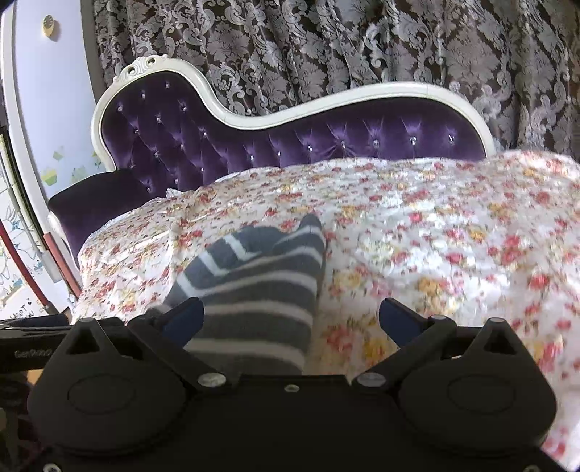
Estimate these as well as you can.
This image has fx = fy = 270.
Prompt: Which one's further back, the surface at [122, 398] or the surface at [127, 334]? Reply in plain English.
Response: The surface at [127, 334] is further away.

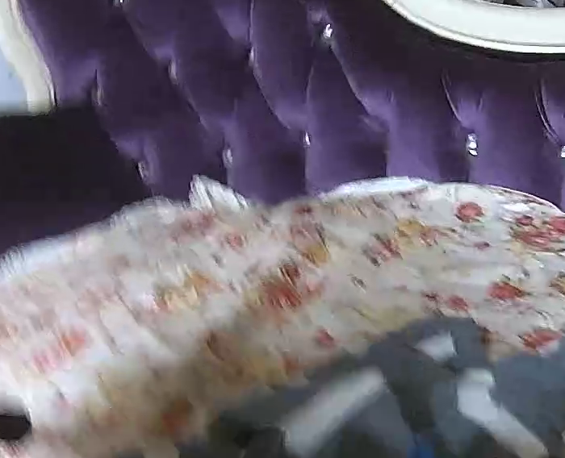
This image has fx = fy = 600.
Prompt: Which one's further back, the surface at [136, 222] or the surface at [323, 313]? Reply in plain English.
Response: The surface at [136, 222] is further away.

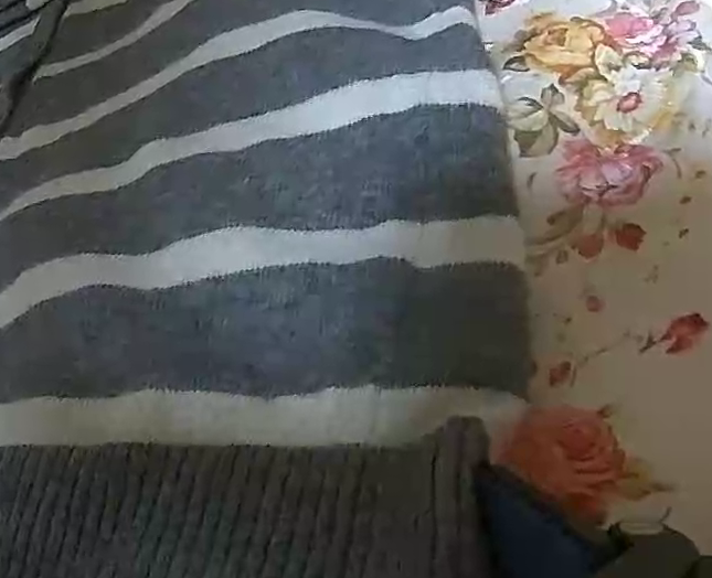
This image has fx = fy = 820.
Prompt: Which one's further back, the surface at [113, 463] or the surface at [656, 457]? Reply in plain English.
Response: The surface at [113, 463] is further away.

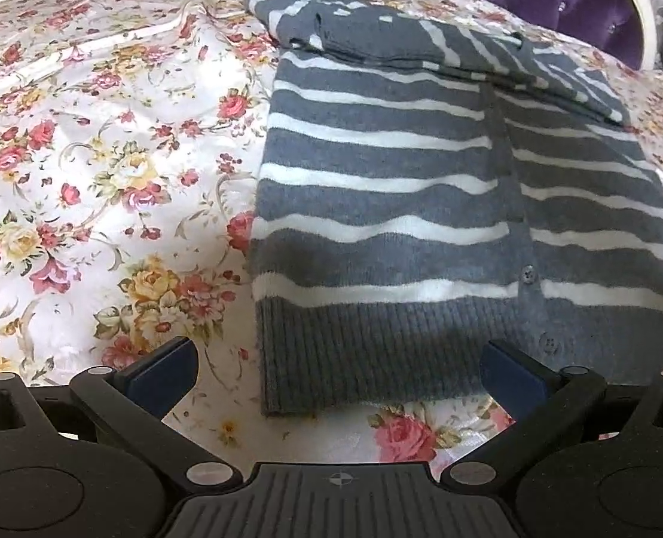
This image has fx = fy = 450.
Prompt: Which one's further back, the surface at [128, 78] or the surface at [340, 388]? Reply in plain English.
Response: The surface at [128, 78] is further away.

